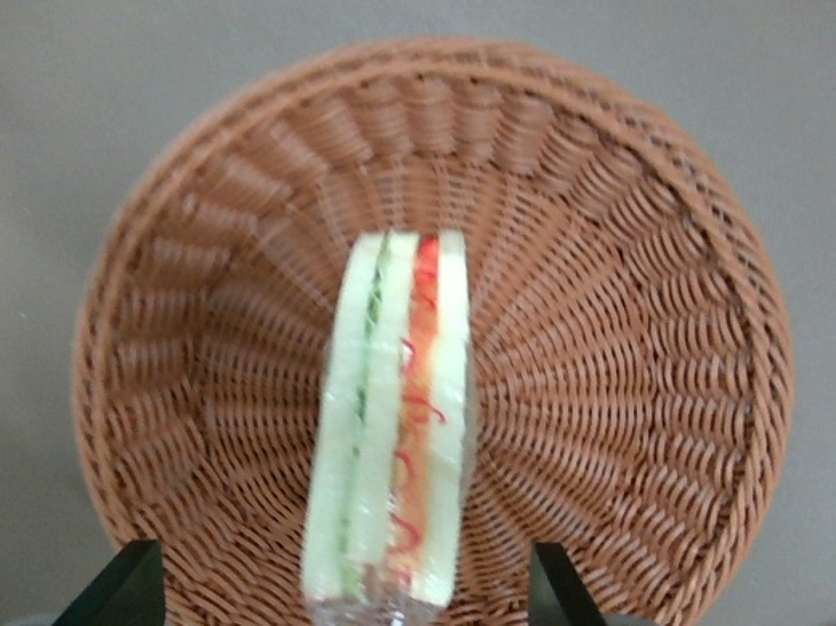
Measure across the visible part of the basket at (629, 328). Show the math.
True size ≈ 29.1 cm
Edges: (108, 529), (750, 224)
Size in pixels = sqrt((750 - 108)^2 + (529 - 224)^2) = 711 px
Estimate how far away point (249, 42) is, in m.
0.28
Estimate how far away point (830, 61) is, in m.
0.28
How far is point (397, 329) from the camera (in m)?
0.23
